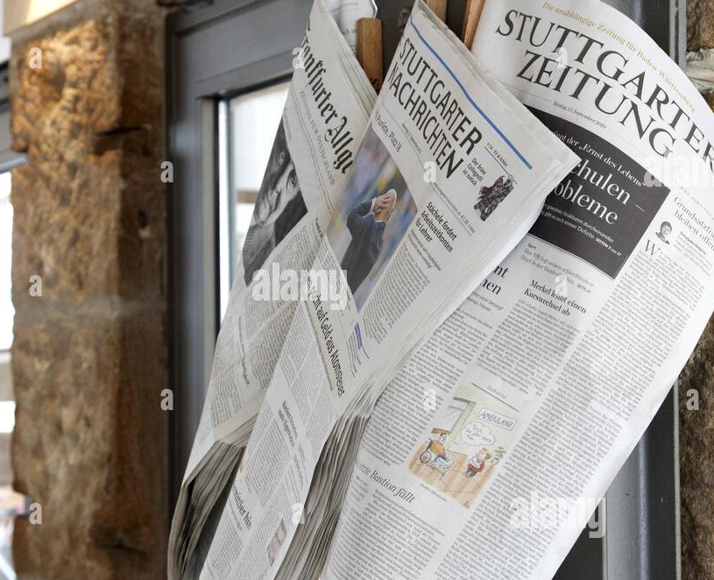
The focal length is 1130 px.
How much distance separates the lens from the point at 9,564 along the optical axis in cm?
215

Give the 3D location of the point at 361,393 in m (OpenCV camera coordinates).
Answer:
(0.00, 0.06, 0.68)

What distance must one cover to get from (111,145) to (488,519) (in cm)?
104

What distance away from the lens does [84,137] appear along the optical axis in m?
1.57

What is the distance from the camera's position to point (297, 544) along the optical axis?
749 millimetres

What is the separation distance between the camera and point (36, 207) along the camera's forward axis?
5.47 ft

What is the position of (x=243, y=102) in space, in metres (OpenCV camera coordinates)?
(-0.15, -0.25, 1.52)

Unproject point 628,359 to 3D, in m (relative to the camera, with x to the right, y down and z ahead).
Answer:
(0.16, 0.04, 0.67)

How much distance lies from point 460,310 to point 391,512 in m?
0.13

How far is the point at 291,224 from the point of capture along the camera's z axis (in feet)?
2.77

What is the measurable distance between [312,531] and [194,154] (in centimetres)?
87

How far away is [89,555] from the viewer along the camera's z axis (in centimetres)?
152

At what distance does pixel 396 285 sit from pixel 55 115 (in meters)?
1.08

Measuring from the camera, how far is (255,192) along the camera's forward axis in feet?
4.92

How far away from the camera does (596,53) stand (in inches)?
27.8

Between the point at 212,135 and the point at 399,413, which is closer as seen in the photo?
the point at 399,413

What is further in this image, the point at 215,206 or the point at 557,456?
the point at 215,206

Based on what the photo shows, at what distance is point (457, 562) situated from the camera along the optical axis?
0.67 metres

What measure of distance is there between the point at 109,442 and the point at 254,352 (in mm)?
733

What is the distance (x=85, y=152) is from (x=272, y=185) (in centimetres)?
77

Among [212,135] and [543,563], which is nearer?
[543,563]
